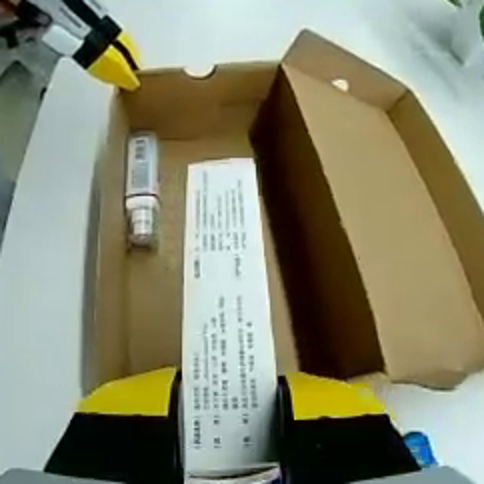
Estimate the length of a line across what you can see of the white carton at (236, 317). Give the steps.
True span ≈ 2.5 cm
Opposite edges: (183, 319), (271, 317)
Apparent span = √((271 - 183)² + (319 - 317)²) = 88 px
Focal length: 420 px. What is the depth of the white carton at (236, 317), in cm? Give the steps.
Distance = focal length · true span / apparent span = 420 · 2.5 / 88 = 11.9 cm
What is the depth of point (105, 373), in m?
0.209
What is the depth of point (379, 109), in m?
0.438
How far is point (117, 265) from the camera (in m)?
0.292
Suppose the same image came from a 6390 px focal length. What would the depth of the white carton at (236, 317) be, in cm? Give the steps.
Distance = focal length · true span / apparent span = 6390 · 2.5 / 88 = 181.5 cm
